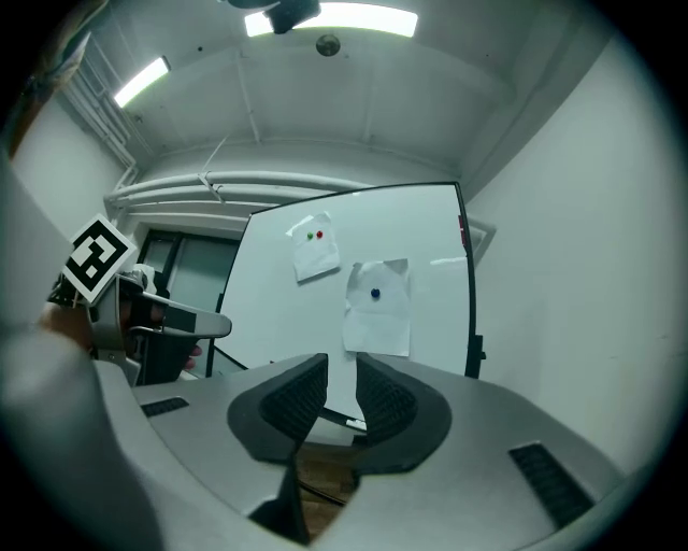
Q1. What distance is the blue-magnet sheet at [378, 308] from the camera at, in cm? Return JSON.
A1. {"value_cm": 50.9}

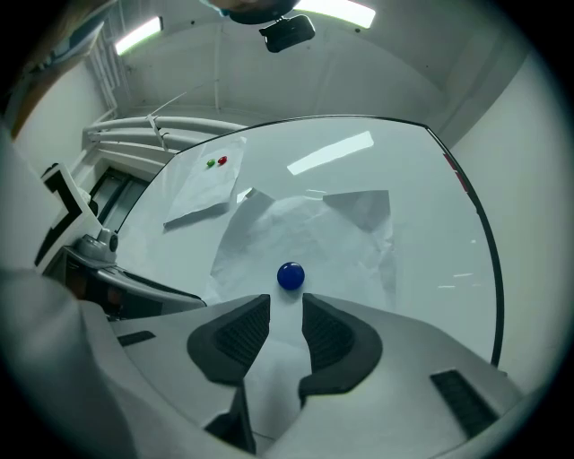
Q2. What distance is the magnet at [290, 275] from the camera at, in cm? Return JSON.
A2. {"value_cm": 13.9}

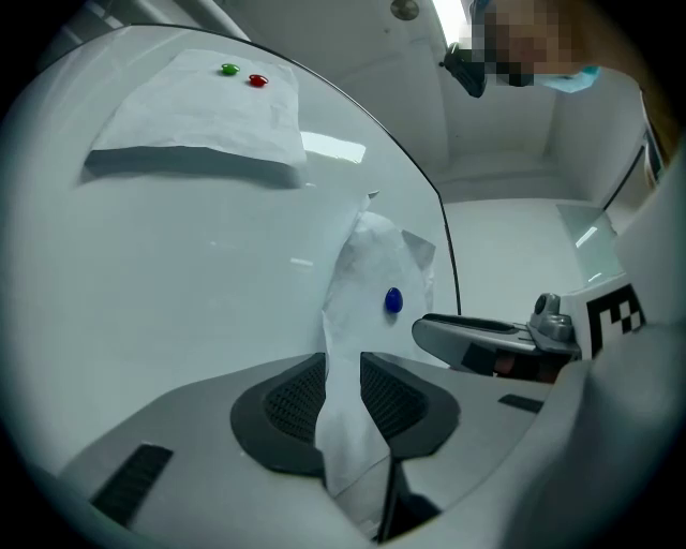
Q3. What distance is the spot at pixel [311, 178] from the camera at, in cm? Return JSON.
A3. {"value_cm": 15.2}

